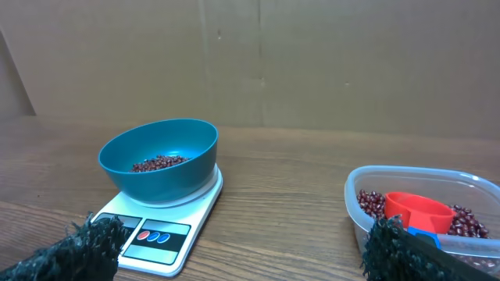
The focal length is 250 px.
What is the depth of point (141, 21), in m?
0.628
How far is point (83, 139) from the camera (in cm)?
66.2
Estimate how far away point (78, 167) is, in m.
0.524
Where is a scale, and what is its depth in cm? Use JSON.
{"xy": [164, 225], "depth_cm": 32.7}
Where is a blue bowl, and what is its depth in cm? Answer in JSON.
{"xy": [184, 137], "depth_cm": 44.5}
